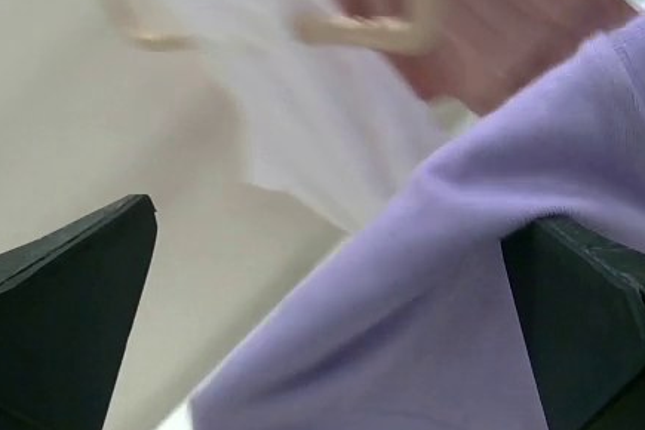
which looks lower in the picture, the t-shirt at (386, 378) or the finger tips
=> the t-shirt at (386, 378)
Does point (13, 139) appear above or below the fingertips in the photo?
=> above
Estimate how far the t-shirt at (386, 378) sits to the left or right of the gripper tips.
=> 1.6 cm right
